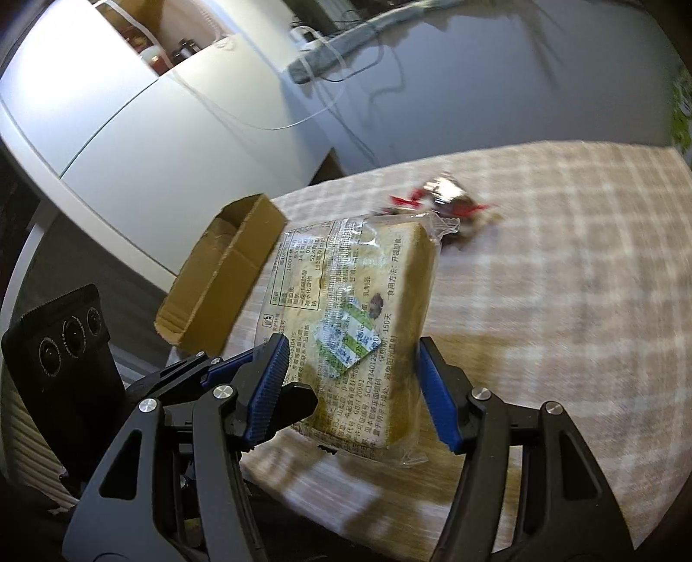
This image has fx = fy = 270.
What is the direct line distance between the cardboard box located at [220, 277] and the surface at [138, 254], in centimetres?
roughly 24.9 centimetres
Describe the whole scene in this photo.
A black gripper with blue pads is at a table covered with a checked cloth, with a clear plastic-wrapped package covered in printed text between its jaws. An open cardboard box and a shiny wrapper with red parts are also on the table. Behind them are white cabinets, a pale wall and some loose white cables.
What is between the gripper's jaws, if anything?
A clear plastic-wrapped package with printed text
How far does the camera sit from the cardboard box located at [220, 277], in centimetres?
roughly 32.3 centimetres
